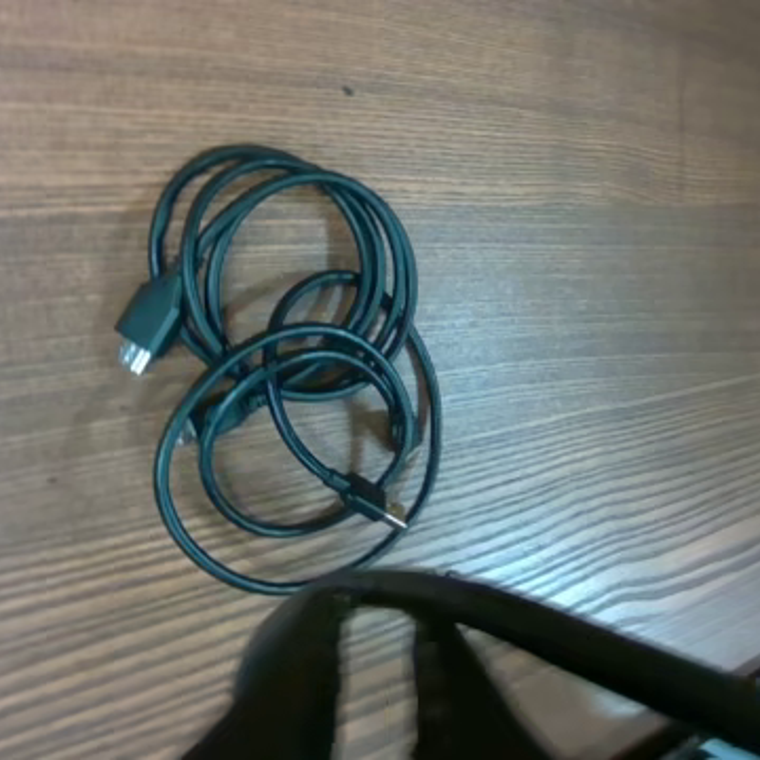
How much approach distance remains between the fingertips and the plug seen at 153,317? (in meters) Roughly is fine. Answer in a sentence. Only counting the approach direction, the plug seen at 153,317 is forward of the fingertip plane by 0.17 m.
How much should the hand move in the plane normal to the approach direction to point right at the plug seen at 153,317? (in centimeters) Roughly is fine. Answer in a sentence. The in-plane displacement from the gripper axis to the plug seen at 153,317 amounts to 9 cm left and 2 cm down.
